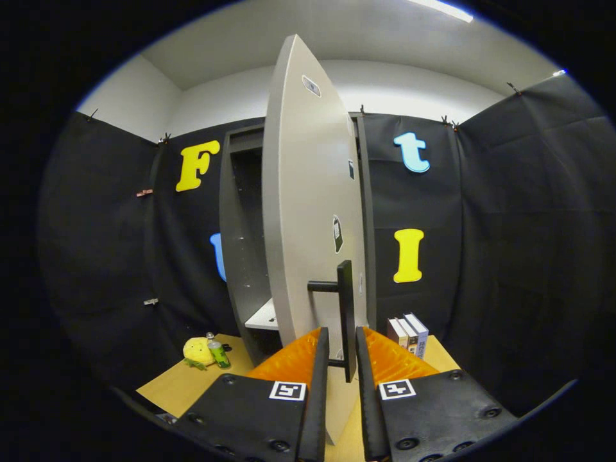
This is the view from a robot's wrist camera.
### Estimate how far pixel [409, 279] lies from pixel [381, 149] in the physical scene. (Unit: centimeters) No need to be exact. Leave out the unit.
44

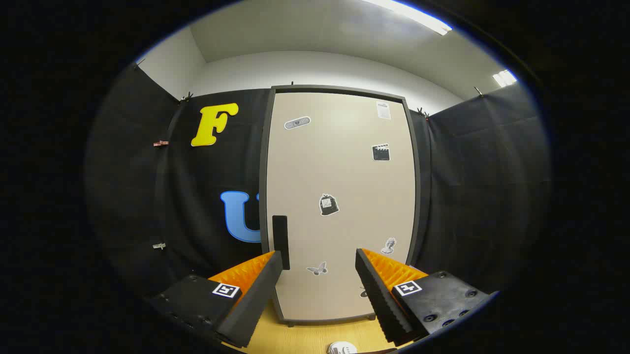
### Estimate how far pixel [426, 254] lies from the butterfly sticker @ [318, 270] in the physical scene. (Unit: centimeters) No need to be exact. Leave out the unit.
99

